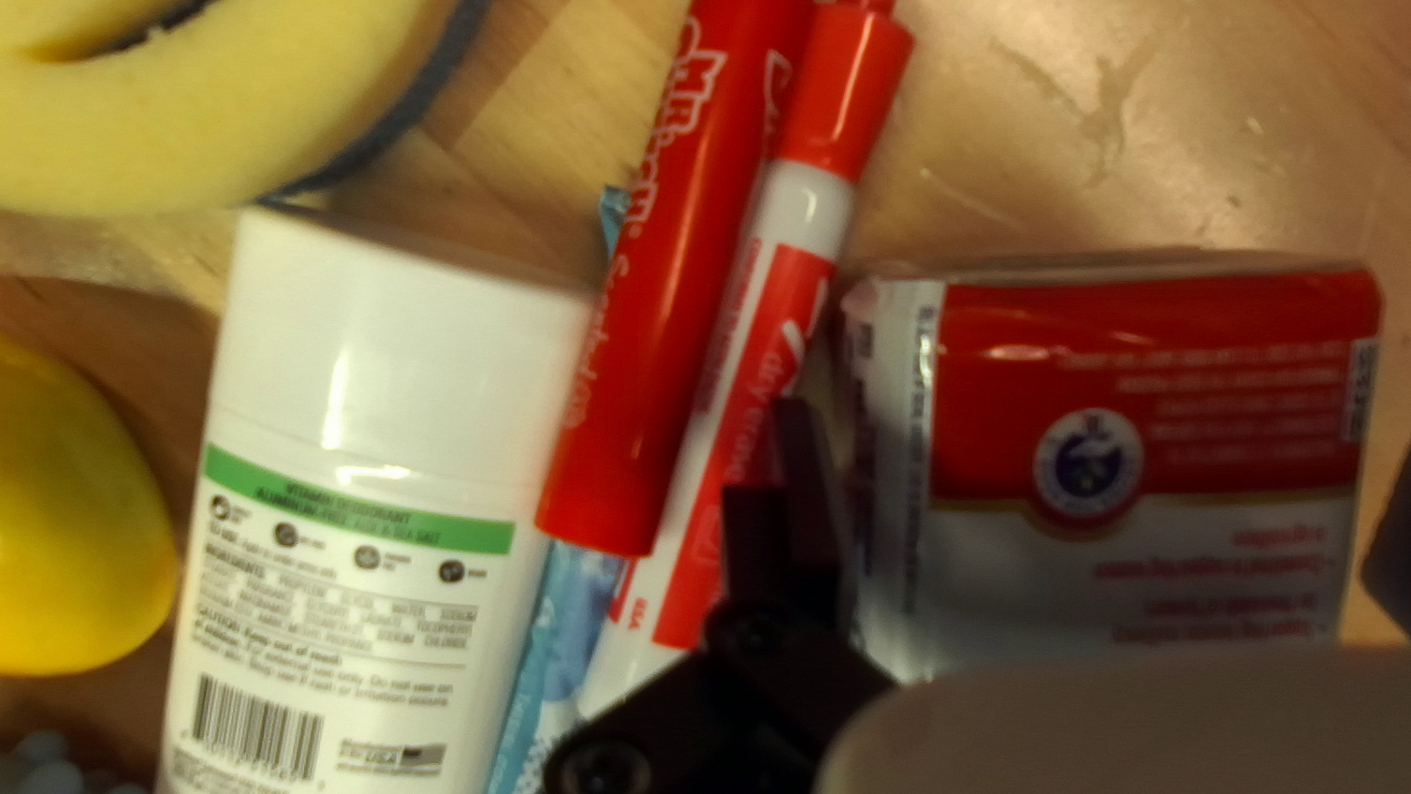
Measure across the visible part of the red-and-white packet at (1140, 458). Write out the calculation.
Actual span ≈ 6.7 cm
Edge pixels: (858, 474), (1361, 447)
Span in pixels = √((1361 - 858)² + (474 - 447)²) = 504 px
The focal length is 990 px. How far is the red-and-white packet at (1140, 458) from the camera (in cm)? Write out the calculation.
Distance from the camera = focal length × actual span / span in pixels = 990 × 6.7 / 504 = 13.2 cm
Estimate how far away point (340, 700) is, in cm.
15.2
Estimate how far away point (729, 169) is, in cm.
13.9
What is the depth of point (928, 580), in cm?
13.7
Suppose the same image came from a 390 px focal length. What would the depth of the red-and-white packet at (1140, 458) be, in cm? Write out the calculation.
Distance from the camera = focal length × actual span / span in pixels = 390 × 6.7 / 504 = 5.2 cm
